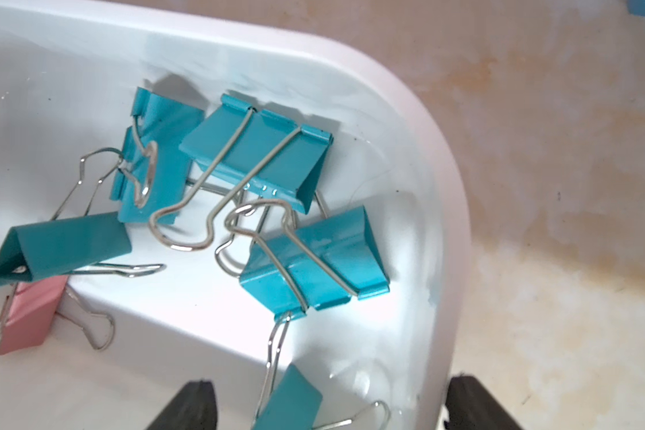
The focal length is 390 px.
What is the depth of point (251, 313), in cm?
18.2
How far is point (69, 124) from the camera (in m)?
0.201
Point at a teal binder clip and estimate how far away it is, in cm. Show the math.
Location: (163, 120)
Opposite edges: (121, 152), (189, 169)
Apparent size = √((189 − 121)² + (169 − 152)²) = 70 px
Physical size ≈ 3.3 cm
Distance from the camera = focal length × physical size ÷ apparent size = 390 × 3.3 ÷ 70 = 18.4 cm
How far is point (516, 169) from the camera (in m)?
0.154
